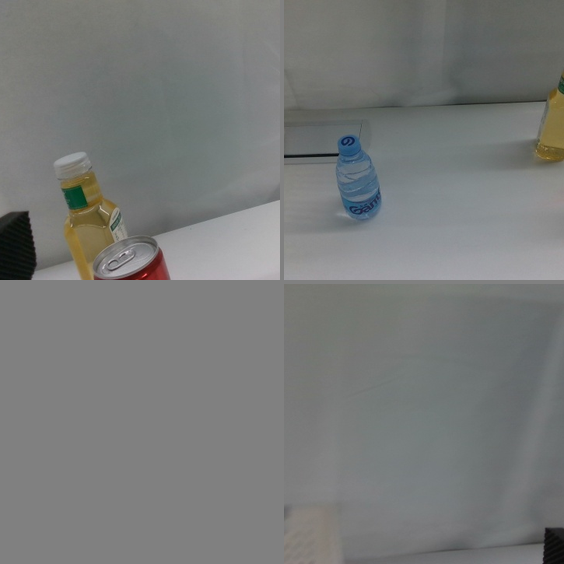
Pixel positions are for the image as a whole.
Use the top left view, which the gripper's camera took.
What is the remaining forward travel for the fingers to reach the yellow bottle at pixel (86, 222) in cm? Format: JSON

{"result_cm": 25}

In this camera frame, is the can at pixel (132, 263) above or below where the gripper is pointing, i.e. should it move up or down? Format: JSON

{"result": "down"}

Is the yellow bottle at pixel (86, 222) located on the left relative to the gripper in this image? Format: JSON

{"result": true}

Project the fingertip-to-can at pixel (132, 263) vector onto the approach axis: how long is it in cm? Format: JSON

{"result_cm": 12}

how much left or right till im lined up with the can at pixel (132, 263)
Use cm. Format: JSON Count right as positive.

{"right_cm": -3}

